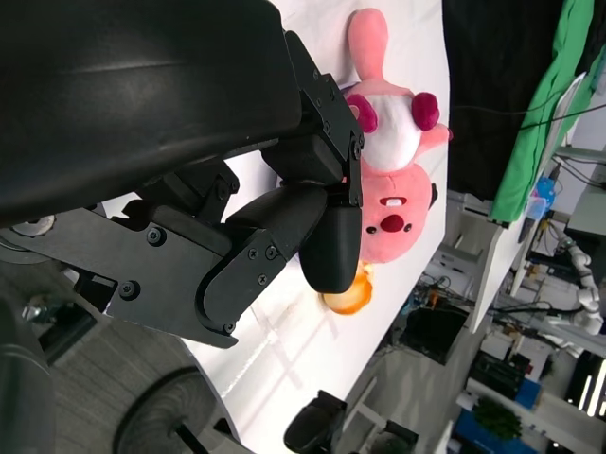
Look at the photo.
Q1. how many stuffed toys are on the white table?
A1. there's one stuffed toy on the table.

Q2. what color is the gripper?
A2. the gripper is black.

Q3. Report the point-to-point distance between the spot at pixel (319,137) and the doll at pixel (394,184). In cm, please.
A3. 23.6

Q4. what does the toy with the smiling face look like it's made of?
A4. soft plush fabric

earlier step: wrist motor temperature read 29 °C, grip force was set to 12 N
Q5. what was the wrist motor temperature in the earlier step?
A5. the wrist motor temperature was 29 °C.

